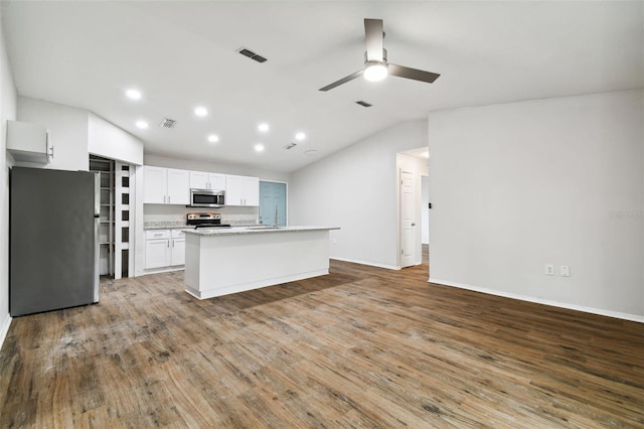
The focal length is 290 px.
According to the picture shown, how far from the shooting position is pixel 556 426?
5.35 ft

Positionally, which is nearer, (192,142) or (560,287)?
(560,287)

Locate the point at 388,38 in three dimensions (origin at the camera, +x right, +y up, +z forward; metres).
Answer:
(0.66, 1.74, 2.91)

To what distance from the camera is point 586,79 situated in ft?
10.7

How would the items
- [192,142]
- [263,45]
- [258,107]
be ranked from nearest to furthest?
[263,45] → [258,107] → [192,142]

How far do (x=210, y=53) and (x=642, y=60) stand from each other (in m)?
4.32

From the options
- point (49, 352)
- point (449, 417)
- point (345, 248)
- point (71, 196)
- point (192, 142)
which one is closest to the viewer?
point (449, 417)

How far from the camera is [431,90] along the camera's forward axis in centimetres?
410

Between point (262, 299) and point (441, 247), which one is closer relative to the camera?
point (262, 299)

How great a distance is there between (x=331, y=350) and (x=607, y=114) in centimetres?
415

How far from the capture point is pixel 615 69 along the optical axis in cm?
303

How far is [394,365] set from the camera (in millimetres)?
2270

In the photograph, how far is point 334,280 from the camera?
511 cm

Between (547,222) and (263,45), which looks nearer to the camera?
(263,45)

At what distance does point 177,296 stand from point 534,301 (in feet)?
16.0

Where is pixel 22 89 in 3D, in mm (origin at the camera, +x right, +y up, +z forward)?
(-3668, 1535, 3602)

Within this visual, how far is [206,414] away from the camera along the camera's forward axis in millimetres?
1718

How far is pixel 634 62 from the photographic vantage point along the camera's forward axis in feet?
9.43

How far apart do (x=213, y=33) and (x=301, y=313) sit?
3080 millimetres

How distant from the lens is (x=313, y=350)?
2.51m

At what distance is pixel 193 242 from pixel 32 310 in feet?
6.10

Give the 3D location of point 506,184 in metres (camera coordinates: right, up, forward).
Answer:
(2.62, 0.42, 4.17)

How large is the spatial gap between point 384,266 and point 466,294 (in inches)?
83.5
